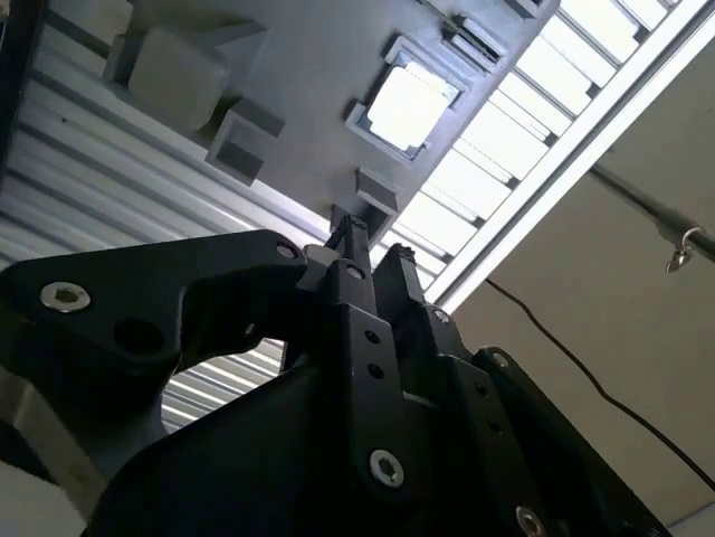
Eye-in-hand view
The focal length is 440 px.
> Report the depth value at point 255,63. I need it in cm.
28.4 cm
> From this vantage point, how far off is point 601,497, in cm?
7.8 cm
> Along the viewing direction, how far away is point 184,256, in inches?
3.5 in
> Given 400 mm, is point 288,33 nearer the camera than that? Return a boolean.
True
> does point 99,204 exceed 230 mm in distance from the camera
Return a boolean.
True
